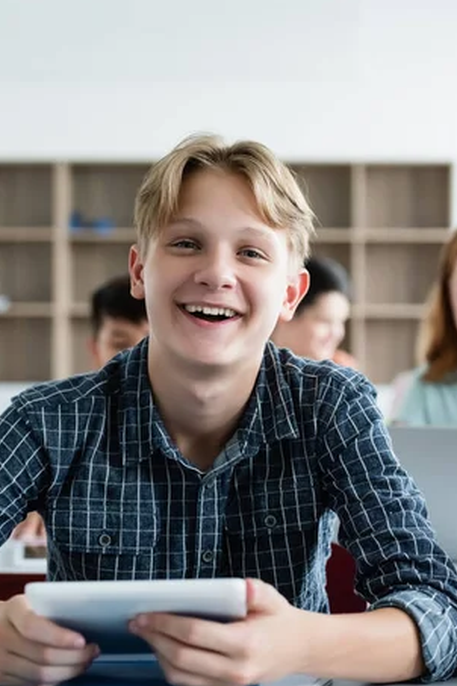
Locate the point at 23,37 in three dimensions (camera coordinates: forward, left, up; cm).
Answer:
(592, 103, 154)

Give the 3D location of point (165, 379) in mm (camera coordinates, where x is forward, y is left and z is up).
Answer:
(1446, 76, -44)

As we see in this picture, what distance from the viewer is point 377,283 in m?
6.28

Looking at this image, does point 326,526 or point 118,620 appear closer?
point 118,620

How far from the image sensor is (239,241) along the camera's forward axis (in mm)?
1382

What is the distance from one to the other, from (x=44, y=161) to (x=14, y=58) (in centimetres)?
54

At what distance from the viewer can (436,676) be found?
3.92 ft

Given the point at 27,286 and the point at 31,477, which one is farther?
the point at 27,286

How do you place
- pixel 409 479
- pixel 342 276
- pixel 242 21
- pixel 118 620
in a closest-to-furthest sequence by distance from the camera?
1. pixel 118 620
2. pixel 409 479
3. pixel 342 276
4. pixel 242 21

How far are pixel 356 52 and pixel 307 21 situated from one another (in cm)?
35

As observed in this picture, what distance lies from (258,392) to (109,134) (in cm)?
492

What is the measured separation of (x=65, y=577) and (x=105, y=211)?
4.87 meters

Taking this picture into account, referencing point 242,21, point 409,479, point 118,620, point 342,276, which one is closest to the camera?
point 118,620

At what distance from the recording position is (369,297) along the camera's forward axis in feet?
20.6

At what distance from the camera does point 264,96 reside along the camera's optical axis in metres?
6.20

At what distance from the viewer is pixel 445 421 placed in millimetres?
2884

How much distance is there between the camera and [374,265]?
20.6ft

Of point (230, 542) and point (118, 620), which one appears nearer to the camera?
point (118, 620)

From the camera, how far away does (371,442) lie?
1394mm

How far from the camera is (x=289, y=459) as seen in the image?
4.74 feet

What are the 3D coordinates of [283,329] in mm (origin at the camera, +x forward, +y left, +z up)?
(3458, -160, 40)

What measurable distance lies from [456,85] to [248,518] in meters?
5.22

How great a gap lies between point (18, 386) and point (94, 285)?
2.16 feet
